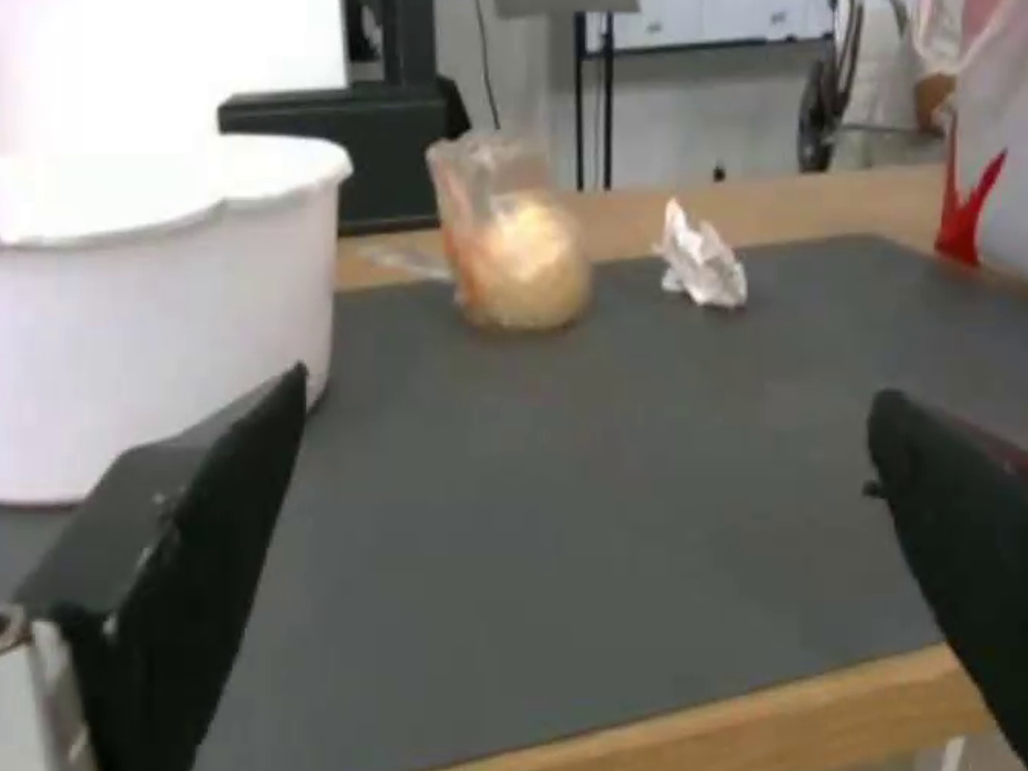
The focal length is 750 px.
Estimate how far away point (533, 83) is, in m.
3.17
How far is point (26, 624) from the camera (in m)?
0.07
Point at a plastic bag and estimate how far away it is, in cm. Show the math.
Location: (514, 248)
Opposite edges: (445, 246), (572, 216)
Apparent span = sqrt((572 - 445)**2 + (246 - 216)**2) = 130 px
Actual span ~ 8.0 cm
Depth = focal length * actual span / apparent span = 750 * 8.0 / 130 = 46.2 cm
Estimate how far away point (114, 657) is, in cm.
7.5
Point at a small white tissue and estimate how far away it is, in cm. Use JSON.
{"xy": [705, 268], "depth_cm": 48.4}
